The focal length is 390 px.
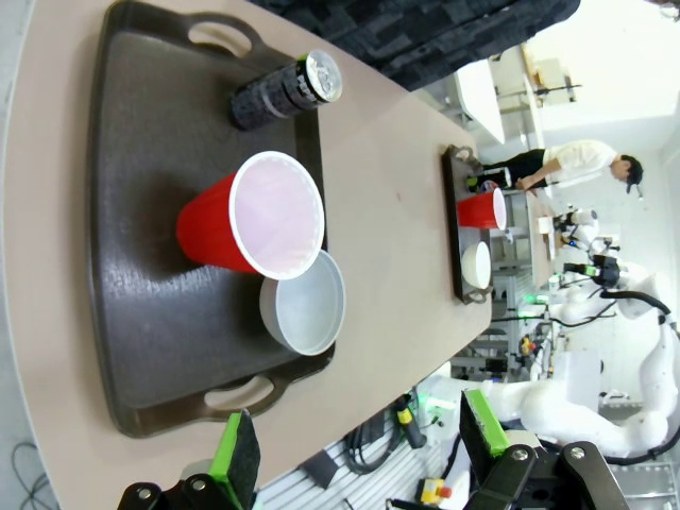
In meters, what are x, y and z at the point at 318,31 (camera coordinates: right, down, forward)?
(-0.023, -0.399, 0.581)

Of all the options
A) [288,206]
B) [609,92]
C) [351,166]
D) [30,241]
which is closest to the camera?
[30,241]

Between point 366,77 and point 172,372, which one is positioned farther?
point 366,77

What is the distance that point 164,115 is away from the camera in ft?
1.094

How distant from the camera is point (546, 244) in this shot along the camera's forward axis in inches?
96.15

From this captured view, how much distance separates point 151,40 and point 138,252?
215mm

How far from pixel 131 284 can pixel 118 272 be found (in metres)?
0.016

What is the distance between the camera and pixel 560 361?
7.657 ft

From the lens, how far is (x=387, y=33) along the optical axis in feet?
1.925

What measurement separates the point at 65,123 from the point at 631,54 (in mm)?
4788

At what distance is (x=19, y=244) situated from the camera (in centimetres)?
22.5

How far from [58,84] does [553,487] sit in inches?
15.53

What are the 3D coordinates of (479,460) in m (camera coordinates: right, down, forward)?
(0.045, 0.060, 0.101)

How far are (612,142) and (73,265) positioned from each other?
15.306 feet

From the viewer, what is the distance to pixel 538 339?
102.81 inches

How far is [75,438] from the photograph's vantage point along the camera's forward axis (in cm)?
24.9

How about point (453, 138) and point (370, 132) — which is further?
point (453, 138)

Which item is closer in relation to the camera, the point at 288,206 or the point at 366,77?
the point at 288,206

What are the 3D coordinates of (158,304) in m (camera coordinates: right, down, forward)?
(-0.159, 0.038, 0.330)

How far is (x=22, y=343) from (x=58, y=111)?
0.624 ft

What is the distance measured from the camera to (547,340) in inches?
106.53

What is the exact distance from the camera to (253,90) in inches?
15.05

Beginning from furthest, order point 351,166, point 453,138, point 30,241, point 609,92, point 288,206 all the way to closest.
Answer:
point 609,92 → point 453,138 → point 351,166 → point 288,206 → point 30,241
